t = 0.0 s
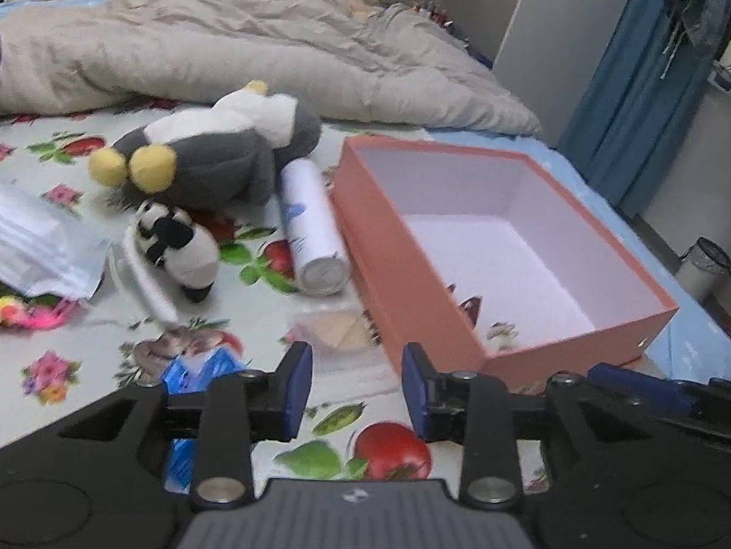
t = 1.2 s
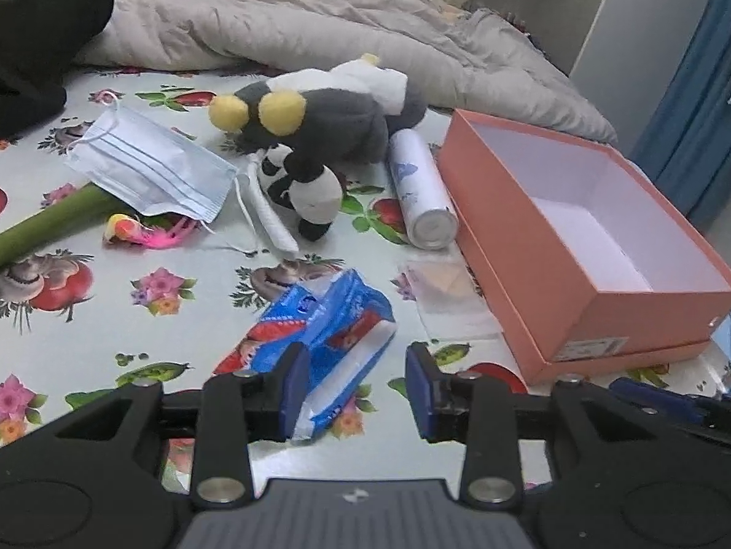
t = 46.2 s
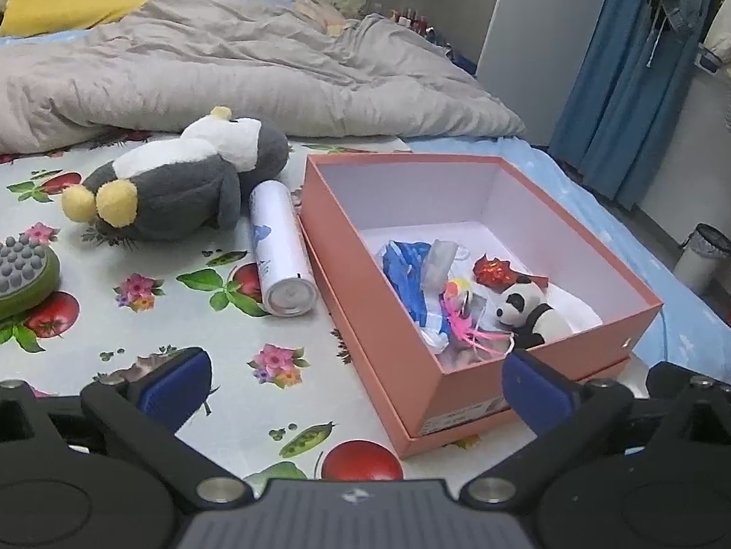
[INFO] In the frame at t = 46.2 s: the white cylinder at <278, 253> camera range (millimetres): 496
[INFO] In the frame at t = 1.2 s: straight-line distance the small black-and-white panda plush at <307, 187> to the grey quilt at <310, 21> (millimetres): 496
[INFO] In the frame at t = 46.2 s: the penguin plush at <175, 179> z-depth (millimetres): 469
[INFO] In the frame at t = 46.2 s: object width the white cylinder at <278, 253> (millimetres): 59
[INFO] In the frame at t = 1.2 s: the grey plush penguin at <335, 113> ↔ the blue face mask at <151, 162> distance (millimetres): 210
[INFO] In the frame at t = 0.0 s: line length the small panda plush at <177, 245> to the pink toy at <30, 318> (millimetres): 169
